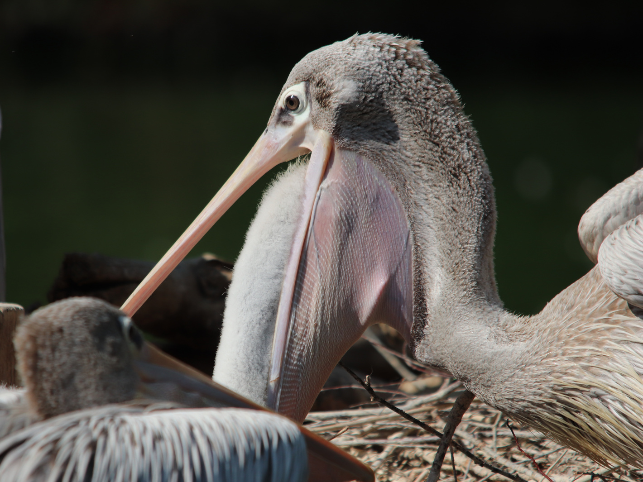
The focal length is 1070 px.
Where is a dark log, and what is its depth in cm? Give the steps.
Position in the image: (169, 301)
Opposite edges: (60, 272), (222, 311)
Span in pixels = sqrt((222 - 60)^2 + (311 - 272)^2) = 167 px
True span ≈ 24.0 cm
Depth = focal length * true span / span in pixels = 1070 * 24.0 / 167 = 153.8 cm
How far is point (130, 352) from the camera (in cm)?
85.2
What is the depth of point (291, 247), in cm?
103.3
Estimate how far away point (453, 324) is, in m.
1.01
